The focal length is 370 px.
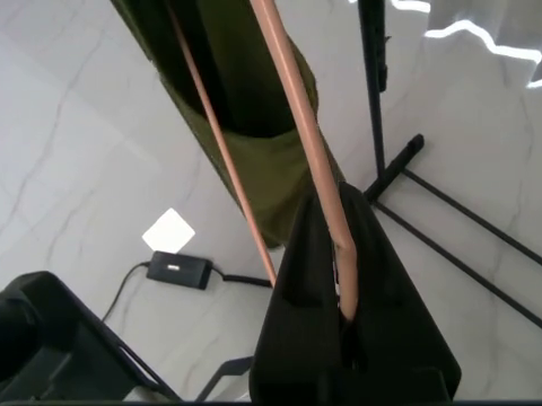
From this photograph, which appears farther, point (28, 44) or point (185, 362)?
point (28, 44)

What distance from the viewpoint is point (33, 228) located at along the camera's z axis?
151.6cm

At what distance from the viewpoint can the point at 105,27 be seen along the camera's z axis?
1884 millimetres

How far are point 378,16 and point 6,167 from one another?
69.14 inches

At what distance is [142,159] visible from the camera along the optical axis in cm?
150.3

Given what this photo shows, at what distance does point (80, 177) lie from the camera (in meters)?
1.550

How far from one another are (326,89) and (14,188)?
4.552 ft

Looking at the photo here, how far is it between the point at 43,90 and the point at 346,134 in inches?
59.15

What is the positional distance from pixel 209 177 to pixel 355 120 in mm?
577

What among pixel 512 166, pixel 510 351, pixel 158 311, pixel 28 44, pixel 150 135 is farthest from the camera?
pixel 28 44

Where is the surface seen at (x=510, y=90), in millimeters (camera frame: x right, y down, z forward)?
(791, -372, 1127)

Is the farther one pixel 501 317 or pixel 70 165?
pixel 70 165

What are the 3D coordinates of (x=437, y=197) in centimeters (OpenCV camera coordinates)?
(51.7, -1.7, 108.8)

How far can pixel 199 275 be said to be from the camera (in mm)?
1214

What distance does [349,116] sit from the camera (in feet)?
4.228

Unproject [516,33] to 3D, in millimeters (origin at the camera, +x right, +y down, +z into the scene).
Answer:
(790, -549, 1096)

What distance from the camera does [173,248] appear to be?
131.1cm

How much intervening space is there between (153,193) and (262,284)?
0.581m

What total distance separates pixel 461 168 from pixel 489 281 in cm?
35.5

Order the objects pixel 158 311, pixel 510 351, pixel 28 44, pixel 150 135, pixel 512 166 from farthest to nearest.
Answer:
pixel 28 44, pixel 150 135, pixel 158 311, pixel 512 166, pixel 510 351

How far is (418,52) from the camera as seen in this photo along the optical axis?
1.288m

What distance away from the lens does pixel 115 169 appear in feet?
4.980

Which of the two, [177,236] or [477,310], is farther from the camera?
[177,236]
